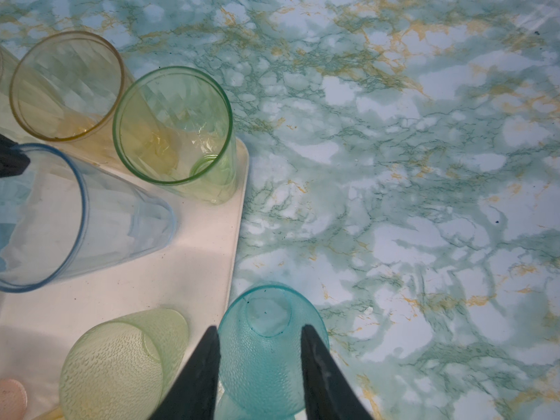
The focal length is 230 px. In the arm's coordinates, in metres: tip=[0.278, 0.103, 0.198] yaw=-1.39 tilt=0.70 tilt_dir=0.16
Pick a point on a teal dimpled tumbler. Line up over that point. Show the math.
Teal dimpled tumbler: at (251, 365)
Going straight down, the gripper lands at: (252, 307)
Offset right in the picture ≈ -0.002 m
Offset up in the picture ≈ -0.036 m
Picture right, in the arm's axes = (cos(yaw), sin(yaw)) = (cos(-1.39), sin(-1.39)) = (0.180, -0.984)
Picture up, in the arm's axes = (-sin(yaw), cos(yaw)) = (0.984, 0.180)
Move = offset right × picture right + offset up × picture up = -0.002 × (0.180, -0.984) + (-0.036) × (0.984, 0.180) = (-0.036, -0.005) m
Goal = tip + move = (0.278, 0.103) + (-0.036, -0.005) = (0.242, 0.098) m
Length of the move = √((-0.036)² + (-0.005)²) = 0.036 m
Lined up to begin with (within 0.02 m)? 0.036 ≥ 0.02, so no
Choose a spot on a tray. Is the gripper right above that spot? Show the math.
Tray: at (34, 324)
Going straight down, the gripper lands at: (252, 307)
Offset right in the picture ≈ -0.253 m
Offset up in the picture ≈ -0.036 m
Picture right, in the arm's axes = (cos(yaw), sin(yaw)) = (cos(-1.39), sin(-1.39)) = (0.180, -0.984)
Picture up, in the arm's axes = (-sin(yaw), cos(yaw)) = (0.984, 0.180)
Move = offset right × picture right + offset up × picture up = -0.253 × (0.180, -0.984) + (-0.036) × (0.984, 0.180) = (-0.081, 0.242) m
Goal = tip + move = (0.278, 0.103) + (-0.081, 0.242) = (0.197, 0.345) m
Length of the move = √((-0.081)² + 0.242²) = 0.255 m
Lined up (within 0.02 m)? 0.255 ≥ 0.02, so no
